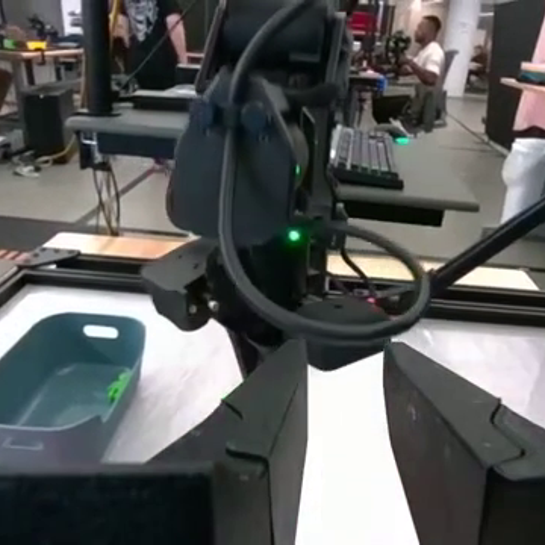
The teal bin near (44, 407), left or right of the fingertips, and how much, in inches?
9.5 in left

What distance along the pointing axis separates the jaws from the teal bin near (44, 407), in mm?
272 mm

